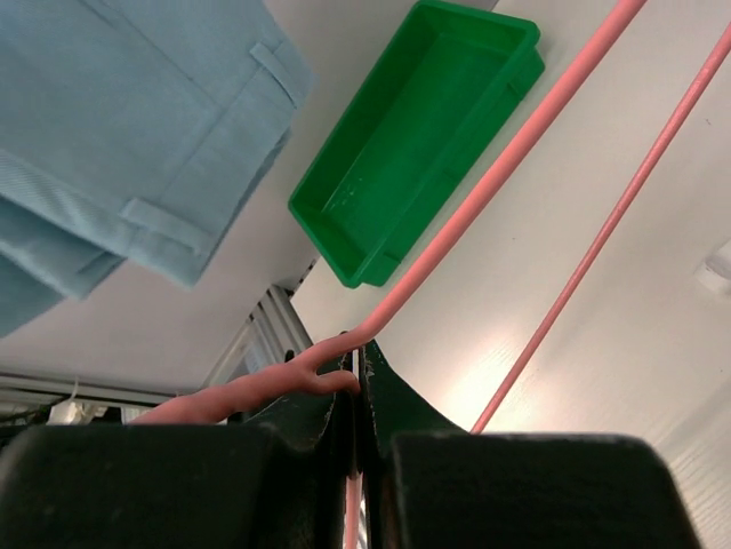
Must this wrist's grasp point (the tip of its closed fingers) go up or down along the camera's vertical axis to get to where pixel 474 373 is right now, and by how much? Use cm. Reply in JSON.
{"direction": "down", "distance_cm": 8.1}

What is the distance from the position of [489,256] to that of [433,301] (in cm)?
8.7

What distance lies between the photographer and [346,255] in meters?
0.642

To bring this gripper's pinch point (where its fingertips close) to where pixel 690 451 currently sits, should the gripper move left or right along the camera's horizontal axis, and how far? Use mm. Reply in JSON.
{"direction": "right", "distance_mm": 248}

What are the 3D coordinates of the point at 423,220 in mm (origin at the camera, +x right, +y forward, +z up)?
(74, 573, 74)

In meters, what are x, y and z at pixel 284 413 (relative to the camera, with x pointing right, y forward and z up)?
(-0.015, 0.083, -0.025)

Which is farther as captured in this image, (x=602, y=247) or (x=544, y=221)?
(x=544, y=221)

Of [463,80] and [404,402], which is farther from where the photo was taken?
[463,80]

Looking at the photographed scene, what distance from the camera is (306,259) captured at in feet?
2.716

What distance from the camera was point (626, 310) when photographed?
1.286 feet

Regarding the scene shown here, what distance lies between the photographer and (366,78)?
2.244ft

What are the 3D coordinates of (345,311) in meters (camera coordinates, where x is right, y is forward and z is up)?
(-0.029, 0.655, -0.048)

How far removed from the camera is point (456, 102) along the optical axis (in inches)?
24.28

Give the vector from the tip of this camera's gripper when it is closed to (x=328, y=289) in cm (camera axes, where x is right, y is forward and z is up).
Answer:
(-5.4, 54.8, 0.2)

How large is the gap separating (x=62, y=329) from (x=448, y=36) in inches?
29.06

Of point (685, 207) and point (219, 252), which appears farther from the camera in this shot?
point (219, 252)

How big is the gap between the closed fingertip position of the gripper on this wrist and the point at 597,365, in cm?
32.9

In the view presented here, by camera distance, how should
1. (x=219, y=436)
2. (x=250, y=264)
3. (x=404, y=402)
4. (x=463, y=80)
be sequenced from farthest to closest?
(x=250, y=264) > (x=463, y=80) > (x=404, y=402) > (x=219, y=436)

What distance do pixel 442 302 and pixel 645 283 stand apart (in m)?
0.214

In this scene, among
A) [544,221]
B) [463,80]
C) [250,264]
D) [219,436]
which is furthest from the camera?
[250,264]

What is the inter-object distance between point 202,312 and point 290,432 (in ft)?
2.522

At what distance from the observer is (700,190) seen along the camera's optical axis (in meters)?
0.378

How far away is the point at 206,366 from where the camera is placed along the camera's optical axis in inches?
33.80

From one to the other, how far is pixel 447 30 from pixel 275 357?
56.4 cm

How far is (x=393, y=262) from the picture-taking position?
59.2 cm

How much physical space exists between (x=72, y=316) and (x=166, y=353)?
0.559 ft

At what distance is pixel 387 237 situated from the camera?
556 millimetres
